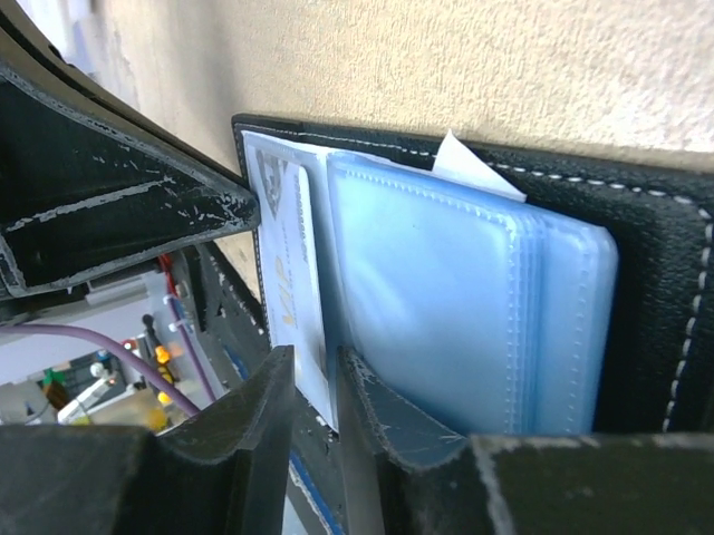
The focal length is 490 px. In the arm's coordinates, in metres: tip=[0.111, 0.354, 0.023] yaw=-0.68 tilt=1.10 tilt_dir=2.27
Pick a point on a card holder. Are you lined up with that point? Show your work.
Card holder: at (686, 220)
Where the gripper would land, going straight down: (322, 356)
Error right in the picture ~ 0.070 m
Error up in the picture ~ 0.082 m
Picture right, in the arm's axes = (cos(yaw), sin(yaw)) = (cos(-0.68), sin(-0.68)) = (0.778, -0.629)
Picture up, in the arm's axes = (-sin(yaw), cos(yaw)) = (0.629, 0.778)
Move = error right * picture right + error up * picture up = 0.070 * (0.778, -0.629) + 0.082 * (0.629, 0.778) = (0.106, 0.020) m
New position = tip + move = (0.111, 0.354) + (0.106, 0.020) = (0.217, 0.374) m
Length of the move = sqrt(0.106**2 + 0.020**2) = 0.108 m
Lined up (within 0.02 m)? 0.108 >= 0.02, so no
